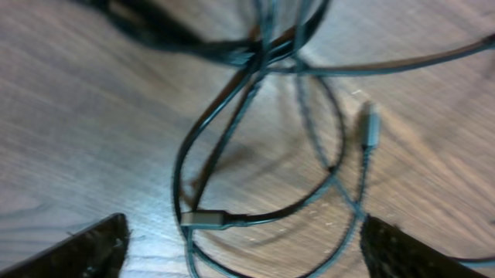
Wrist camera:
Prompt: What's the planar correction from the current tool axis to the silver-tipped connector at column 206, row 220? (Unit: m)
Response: left: 0.028 m, down: 0.053 m

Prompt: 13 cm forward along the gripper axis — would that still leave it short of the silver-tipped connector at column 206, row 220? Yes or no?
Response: no

